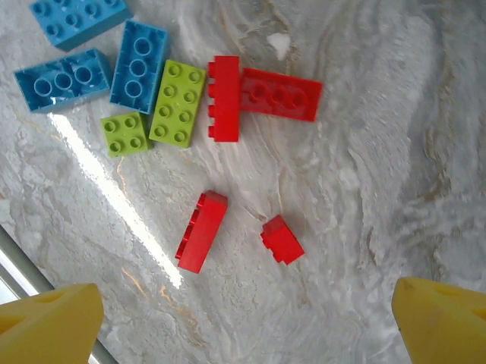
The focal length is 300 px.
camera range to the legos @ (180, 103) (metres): 0.234
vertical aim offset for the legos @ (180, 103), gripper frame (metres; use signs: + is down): -0.029
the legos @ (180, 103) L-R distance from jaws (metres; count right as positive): -0.051
